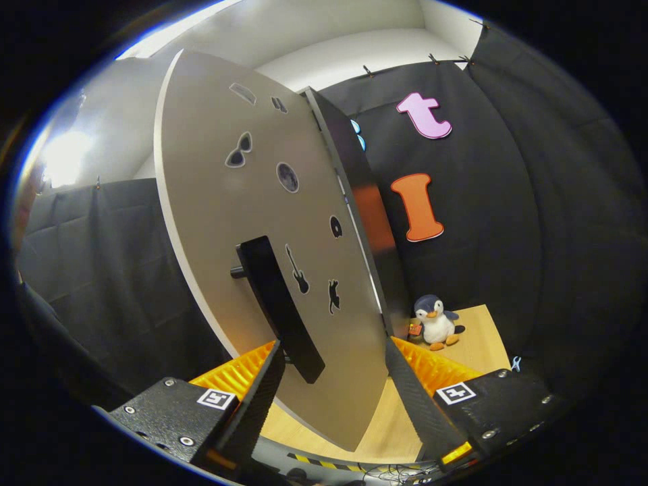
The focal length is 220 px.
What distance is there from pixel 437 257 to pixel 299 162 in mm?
726

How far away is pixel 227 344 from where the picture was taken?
4.87 inches

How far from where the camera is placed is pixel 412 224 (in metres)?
0.81

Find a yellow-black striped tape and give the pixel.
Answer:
(314,461)

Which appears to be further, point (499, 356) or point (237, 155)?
point (499, 356)

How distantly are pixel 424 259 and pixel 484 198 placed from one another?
0.37 metres

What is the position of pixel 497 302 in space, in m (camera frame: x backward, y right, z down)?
(-0.703, 0.748, 0.288)

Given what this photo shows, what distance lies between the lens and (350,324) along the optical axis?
312mm

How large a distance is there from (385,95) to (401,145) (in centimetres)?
27.9

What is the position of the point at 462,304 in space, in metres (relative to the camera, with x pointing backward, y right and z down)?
(-0.783, 0.596, 0.301)

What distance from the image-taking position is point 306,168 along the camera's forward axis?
30.2 centimetres

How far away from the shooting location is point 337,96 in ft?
2.55

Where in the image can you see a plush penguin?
(436, 322)

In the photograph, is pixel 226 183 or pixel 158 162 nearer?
pixel 158 162

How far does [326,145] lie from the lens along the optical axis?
40.9cm

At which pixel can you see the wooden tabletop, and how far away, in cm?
(480, 344), 50.2 cm

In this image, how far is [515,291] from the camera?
0.65 metres

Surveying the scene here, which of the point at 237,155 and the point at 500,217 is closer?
the point at 237,155

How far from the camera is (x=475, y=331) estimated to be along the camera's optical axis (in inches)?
22.52

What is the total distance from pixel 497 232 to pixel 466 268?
0.21m
